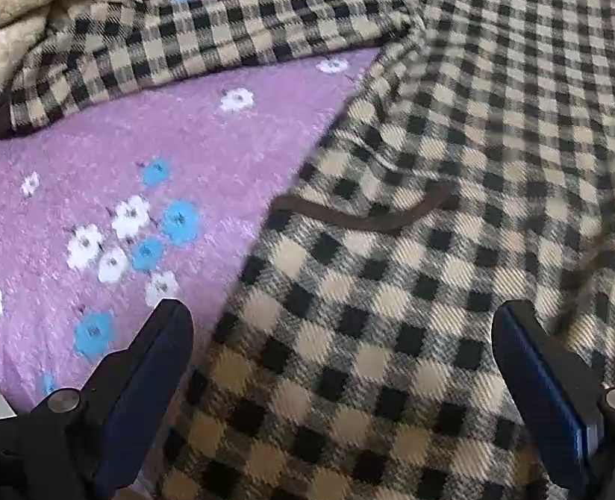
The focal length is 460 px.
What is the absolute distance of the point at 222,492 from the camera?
0.174m

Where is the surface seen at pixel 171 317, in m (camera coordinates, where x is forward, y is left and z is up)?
(0.105, 0.032, -0.016)

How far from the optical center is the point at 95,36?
0.319 m

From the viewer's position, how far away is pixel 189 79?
0.335 m

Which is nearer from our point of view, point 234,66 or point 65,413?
point 65,413

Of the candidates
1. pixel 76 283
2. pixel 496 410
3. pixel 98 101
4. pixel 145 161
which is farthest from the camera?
pixel 98 101

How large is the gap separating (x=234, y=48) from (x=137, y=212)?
0.156m

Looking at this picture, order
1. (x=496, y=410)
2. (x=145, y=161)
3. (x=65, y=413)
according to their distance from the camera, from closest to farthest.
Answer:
(x=65, y=413) < (x=496, y=410) < (x=145, y=161)

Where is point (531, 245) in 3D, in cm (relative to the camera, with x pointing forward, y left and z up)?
(22.3, -11.7, 0.0)

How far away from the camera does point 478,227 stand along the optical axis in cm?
23.4

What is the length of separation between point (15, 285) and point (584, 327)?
1.007ft

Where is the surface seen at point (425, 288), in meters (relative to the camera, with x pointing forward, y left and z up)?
(0.212, -0.055, -0.019)

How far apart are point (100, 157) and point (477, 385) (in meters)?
0.266

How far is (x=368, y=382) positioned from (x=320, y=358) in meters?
0.023

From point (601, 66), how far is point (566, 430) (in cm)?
37.6

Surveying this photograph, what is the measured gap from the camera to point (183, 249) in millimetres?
244

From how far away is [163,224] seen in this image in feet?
0.829

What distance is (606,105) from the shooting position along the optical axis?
0.960 ft

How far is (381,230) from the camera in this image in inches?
9.17

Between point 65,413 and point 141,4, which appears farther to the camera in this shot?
point 141,4

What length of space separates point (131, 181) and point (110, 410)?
0.737 feet

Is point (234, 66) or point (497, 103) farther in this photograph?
point (234, 66)

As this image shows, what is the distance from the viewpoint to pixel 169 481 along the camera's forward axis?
0.580 ft
